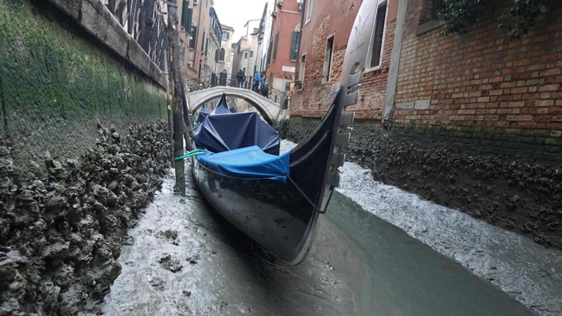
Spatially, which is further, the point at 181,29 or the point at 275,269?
the point at 181,29

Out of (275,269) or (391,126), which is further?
(391,126)

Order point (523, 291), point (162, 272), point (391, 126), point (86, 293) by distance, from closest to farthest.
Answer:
point (86, 293)
point (162, 272)
point (523, 291)
point (391, 126)

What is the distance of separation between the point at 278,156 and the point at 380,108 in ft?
13.4

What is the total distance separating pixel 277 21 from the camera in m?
22.5

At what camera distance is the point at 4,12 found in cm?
124

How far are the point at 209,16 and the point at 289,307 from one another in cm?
2893

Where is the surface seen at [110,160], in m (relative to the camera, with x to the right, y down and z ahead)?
(-1.05, 0.02, 2.23)

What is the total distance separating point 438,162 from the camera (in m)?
4.63

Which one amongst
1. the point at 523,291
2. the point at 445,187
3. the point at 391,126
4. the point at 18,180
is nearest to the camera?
the point at 18,180

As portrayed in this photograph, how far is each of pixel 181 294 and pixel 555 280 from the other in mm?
2719

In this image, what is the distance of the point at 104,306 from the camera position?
68.0 inches

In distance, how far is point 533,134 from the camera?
131 inches

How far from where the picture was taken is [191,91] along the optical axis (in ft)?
59.8

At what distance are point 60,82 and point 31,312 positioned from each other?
3.25ft

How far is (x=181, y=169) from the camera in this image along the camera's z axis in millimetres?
4398

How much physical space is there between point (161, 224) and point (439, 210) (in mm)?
3160

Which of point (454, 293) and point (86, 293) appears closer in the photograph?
point (86, 293)

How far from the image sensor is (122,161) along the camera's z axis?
8.16ft

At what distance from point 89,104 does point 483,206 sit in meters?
3.72

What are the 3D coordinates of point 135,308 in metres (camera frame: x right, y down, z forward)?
(-0.75, 0.77, 1.86)

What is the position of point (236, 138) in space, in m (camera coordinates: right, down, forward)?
(-0.71, -0.30, 5.75)

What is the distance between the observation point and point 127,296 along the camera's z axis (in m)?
1.91
